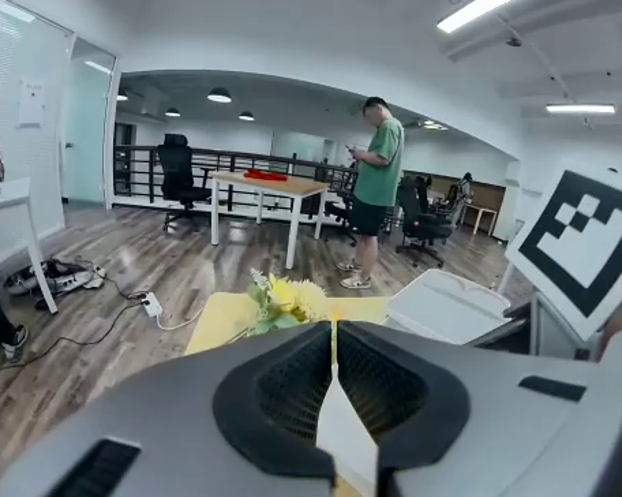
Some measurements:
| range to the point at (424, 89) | 252.3 cm |
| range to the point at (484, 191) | 440.4 cm |
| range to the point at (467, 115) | 274.5 cm |
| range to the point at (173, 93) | 355.7 cm |
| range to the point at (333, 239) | 274.1 cm |
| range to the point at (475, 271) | 235.3 cm |
